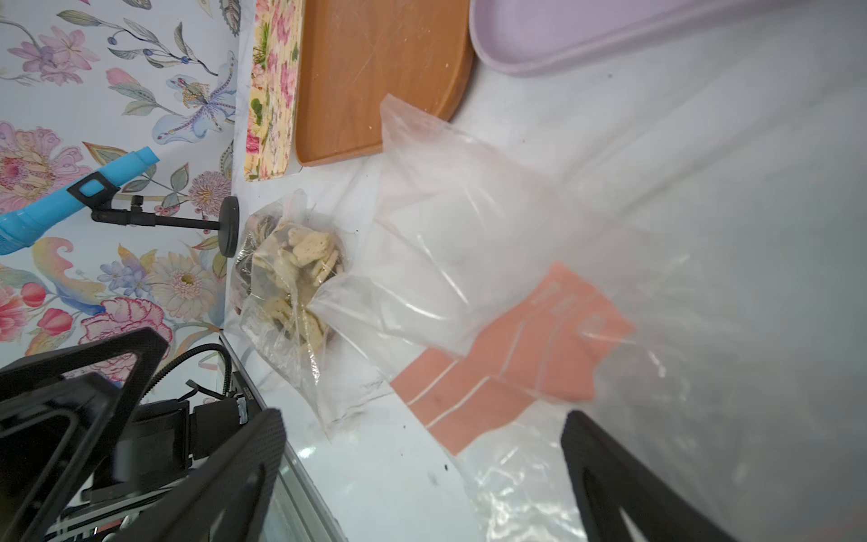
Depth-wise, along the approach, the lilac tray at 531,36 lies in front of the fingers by 3.2 in.
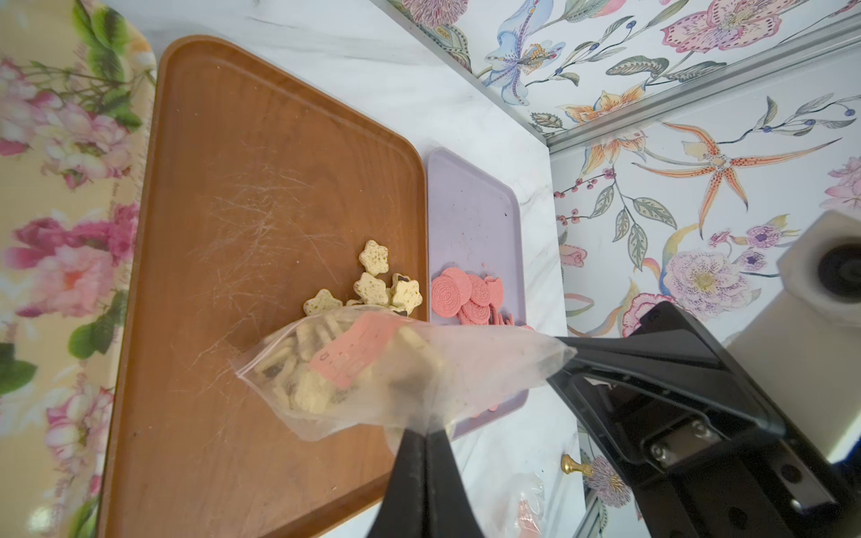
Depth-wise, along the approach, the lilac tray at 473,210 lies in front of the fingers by 13.2 in.
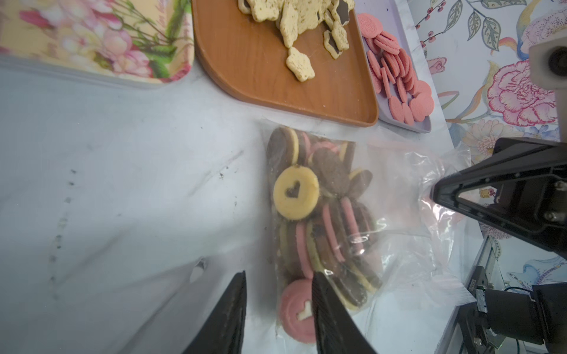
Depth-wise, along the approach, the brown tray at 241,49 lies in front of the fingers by 4.3 in.
